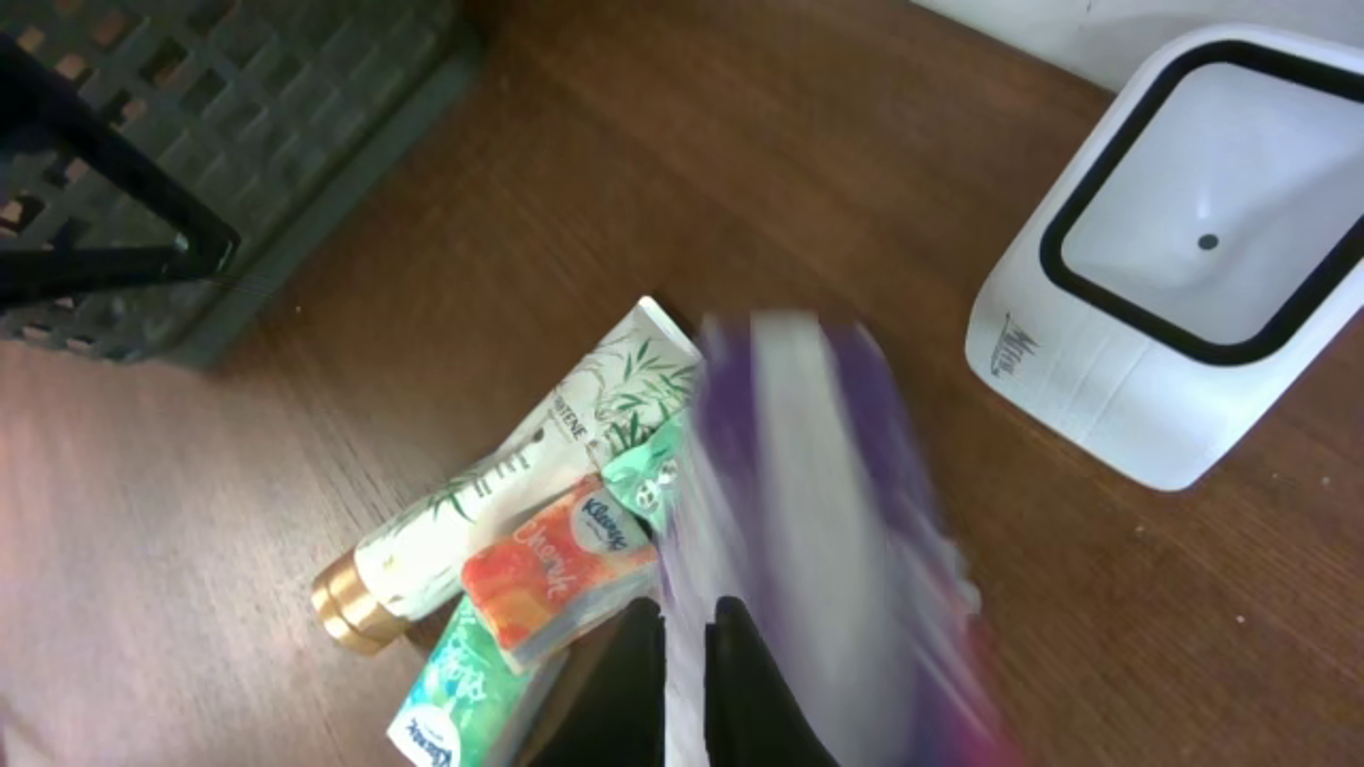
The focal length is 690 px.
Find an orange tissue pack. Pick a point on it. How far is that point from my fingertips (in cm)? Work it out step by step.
Where the fingertips would meet: at (674, 635), depth ~ 9.5 cm
Orange tissue pack: at (565, 572), depth ~ 28.5 cm
Forward = object depth - fingertip depth = 28.5 - 9.5 = 19.0 cm
Right of the fingertips ~ -4.5 cm
Down from the fingertips ~ 4.4 cm
Distance = sqrt(forward**2 + right**2 + down**2) = sqrt(19.0**2 + (-4.5)**2 + 4.4**2) = 20.0 cm
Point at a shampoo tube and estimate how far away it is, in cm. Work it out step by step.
Position in the image: (623, 393)
Opposite edges: (333, 633), (684, 335)
Size in pixels = sqrt((684 - 333)**2 + (633 - 335)**2) = 460 px
Physical size ~ 21.2 cm
Distance from the camera = focal length * physical size / size in pixels = 690 * 21.2 / 460 = 31.8 cm
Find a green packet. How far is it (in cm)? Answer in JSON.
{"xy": [472, 706], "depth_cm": 29.1}
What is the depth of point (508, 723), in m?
0.287
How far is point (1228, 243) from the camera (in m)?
0.205
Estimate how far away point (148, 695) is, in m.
0.402
